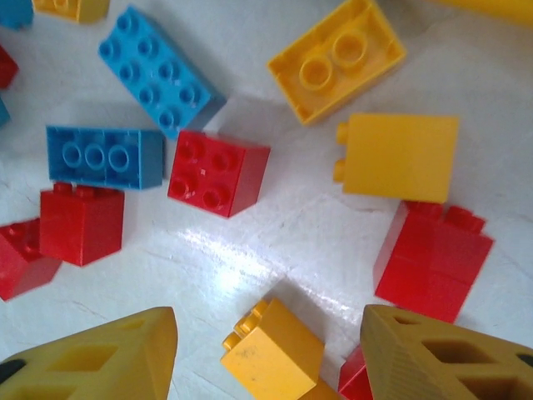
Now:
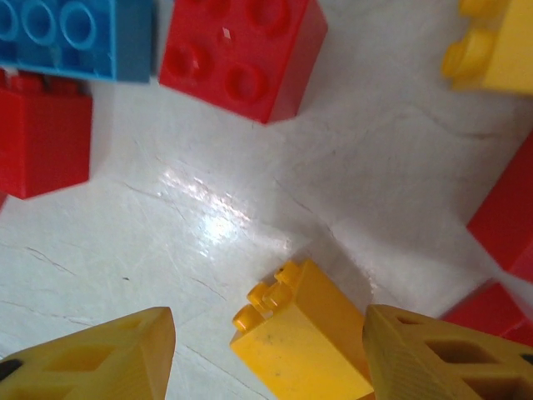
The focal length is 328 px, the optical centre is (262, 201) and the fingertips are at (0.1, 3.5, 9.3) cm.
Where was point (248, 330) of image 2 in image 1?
[232, 348]
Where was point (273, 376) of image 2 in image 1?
[250, 380]
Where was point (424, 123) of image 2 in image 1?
[335, 204]
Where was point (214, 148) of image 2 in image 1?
[206, 224]
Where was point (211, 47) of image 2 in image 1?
[195, 178]
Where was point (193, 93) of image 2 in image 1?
[187, 202]
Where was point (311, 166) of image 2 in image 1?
[269, 234]
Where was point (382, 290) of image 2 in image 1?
[327, 317]
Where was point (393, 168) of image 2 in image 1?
[321, 233]
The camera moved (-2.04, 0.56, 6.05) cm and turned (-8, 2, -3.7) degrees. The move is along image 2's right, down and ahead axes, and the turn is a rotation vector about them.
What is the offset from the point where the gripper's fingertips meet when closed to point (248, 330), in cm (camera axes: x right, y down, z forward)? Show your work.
Match in image 1: (232, 348)
Lens distortion: small
Corrected for the turn = (232, 348) rotated by (8, -2, 3.7) degrees = (215, 294)
Parallax in y = 294 - 330 = -36 px
Pixels from centre = 294 - 201 = 93 px
Depth = (focal length · move down - pixels from centre · move ahead) / parallax = (328 · 0.56 - 93 · 6.05) / (-36) = (183.68 - 562.65) / (-36) = -378.97 / (-36) = 10.5 cm
Right of the camera = (x - centre x) · depth / focal length = (248 - 262) · 10.5 / 328 = -0.4 cm
Down from the camera = (y - centre y) · depth / focal length = (330 - 201) · 10.5 / 328 = 4.1 cm
From the fingertips = (right, down, depth) - fingertips = (-0.4, 4.1, 10.5) - (0.1, 3.5, 9.3) = (-0.5, 0.6, 1.2) cm
Between the fingers? maybe
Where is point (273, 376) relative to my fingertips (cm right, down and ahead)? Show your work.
Match in image 1: (250, 380)
Lens distortion: small
Corrected for the turn = (250, 380) rotated by (8, -2, 3.7) degrees = (230, 323)
Parallax in y = 323 - 376 = -53 px
Pixels from centre = 323 - 201 = 122 px
Depth = (focal length · move down - pixels from centre · move ahead) / parallax = (328 · 0.56 - 122 · 6.05) / (-53) = (183.68 - 738.1) / (-53) = -554.42 / (-53) = 10.5 cm
Right of the camera = (x - centre x) · depth / focal length = (273 - 262) · 10.5 / 328 = 0.4 cm
Down from the camera = (y - centre y) · depth / focal length = (376 - 201) · 10.5 / 328 = 5.6 cm
From the fingertips = (right, down, depth) - fingertips = (0.4, 5.6, 10.5) - (0.1, 3.5, 9.3) = (0.3, 2.1, 1.2) cm
Between the fingers? no
